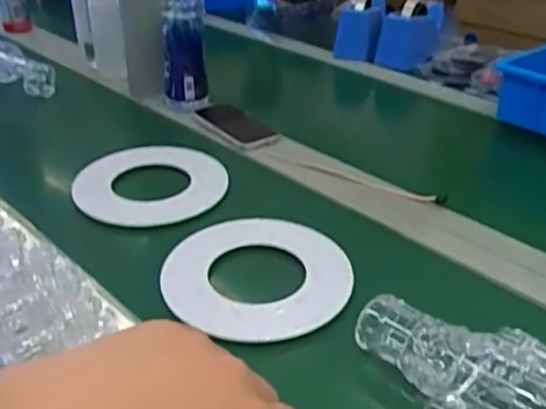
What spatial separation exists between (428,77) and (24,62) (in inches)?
28.40

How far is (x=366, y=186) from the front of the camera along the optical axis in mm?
817

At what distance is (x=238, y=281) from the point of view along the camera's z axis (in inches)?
25.68

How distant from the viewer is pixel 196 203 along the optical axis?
79.0 cm

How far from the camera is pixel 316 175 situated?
848 millimetres

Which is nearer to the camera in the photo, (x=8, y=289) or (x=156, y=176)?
(x=8, y=289)

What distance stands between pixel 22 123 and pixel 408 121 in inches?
29.42

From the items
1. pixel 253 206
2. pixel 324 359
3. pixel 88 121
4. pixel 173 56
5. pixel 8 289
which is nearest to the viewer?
pixel 8 289

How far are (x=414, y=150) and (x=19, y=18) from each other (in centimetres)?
91.1

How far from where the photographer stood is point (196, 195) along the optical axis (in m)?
0.80

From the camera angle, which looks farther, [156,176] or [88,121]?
[88,121]

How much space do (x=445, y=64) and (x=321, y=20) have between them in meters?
0.39

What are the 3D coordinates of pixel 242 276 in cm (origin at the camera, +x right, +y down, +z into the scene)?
(-3.2, 7.6, 65.9)

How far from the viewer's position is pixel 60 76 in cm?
113.1

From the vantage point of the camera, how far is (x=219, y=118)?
3.302 ft

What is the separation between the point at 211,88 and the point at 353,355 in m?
1.03

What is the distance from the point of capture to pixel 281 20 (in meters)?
1.39

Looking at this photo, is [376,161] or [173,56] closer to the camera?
[173,56]

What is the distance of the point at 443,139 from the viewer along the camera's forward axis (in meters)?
1.20

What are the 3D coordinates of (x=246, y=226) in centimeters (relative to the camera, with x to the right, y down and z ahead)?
(-3.0, 2.6, 72.7)

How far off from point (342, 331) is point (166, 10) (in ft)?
1.97

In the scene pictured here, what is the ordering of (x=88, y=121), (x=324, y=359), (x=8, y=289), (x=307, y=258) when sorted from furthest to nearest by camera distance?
(x=88, y=121)
(x=307, y=258)
(x=324, y=359)
(x=8, y=289)

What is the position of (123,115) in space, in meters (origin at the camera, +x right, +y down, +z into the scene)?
(-0.265, -0.159, 1.108)
